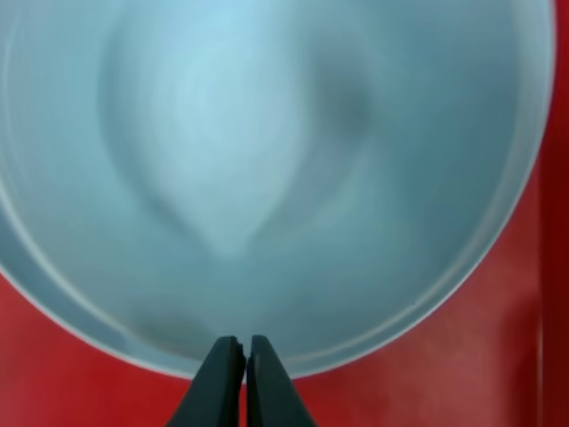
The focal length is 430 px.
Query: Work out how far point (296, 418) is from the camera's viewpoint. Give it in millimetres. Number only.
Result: 61
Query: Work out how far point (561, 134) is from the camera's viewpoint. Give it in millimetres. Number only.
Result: 174
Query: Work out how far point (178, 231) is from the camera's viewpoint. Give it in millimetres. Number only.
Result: 133
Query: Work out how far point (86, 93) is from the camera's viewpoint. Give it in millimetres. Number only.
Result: 117
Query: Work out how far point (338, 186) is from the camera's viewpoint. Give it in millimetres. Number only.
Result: 147
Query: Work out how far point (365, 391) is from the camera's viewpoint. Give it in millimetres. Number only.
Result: 174
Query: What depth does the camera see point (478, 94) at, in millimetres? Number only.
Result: 148
